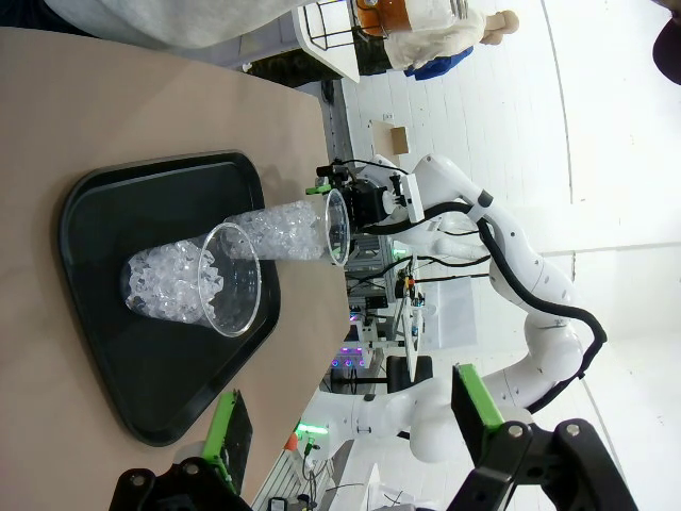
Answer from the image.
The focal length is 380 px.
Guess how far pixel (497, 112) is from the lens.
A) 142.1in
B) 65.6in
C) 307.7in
A
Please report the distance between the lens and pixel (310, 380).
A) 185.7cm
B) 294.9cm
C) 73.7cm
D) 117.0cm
C
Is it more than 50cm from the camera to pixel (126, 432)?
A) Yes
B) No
B
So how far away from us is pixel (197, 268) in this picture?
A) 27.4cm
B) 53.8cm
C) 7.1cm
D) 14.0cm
A
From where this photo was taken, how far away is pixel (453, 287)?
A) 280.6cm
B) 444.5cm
A
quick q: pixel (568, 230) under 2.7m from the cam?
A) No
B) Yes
A
